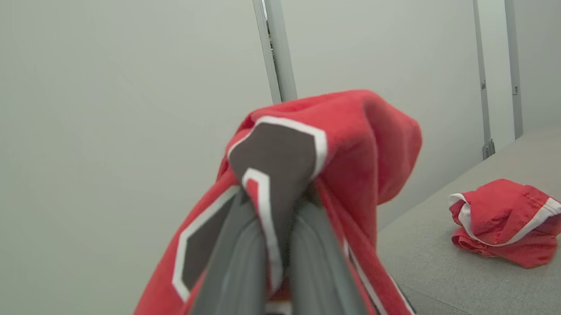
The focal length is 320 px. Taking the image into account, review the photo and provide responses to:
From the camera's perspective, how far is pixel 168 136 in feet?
2.071

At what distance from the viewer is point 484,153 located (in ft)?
4.595

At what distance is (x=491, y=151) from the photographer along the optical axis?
4.497 ft

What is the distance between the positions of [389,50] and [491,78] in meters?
0.583

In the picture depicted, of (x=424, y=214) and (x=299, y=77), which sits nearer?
(x=424, y=214)

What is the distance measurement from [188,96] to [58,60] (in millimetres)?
225

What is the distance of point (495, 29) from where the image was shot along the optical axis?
1173 millimetres

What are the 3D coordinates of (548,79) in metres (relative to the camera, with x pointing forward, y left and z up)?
(1.073, -0.950, 0.276)

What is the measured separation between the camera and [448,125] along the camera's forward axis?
1216 millimetres

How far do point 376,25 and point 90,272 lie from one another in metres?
0.931

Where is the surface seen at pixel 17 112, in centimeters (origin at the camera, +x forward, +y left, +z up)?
(48.7, 40.9, 7.0)

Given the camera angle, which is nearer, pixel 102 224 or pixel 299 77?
pixel 102 224

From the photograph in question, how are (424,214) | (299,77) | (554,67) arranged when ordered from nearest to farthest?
1. (424,214)
2. (299,77)
3. (554,67)

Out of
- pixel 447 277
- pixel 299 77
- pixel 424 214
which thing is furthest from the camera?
pixel 299 77

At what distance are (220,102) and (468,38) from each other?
3.624 feet

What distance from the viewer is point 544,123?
1135mm

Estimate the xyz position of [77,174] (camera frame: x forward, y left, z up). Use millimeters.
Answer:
(546, 344, -29)

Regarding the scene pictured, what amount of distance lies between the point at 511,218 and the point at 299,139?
48.4 cm

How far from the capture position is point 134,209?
60.8cm

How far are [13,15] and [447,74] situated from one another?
1262mm

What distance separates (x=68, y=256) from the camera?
0.552 m

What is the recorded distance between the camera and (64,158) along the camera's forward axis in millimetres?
533

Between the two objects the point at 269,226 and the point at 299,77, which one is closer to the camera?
the point at 269,226
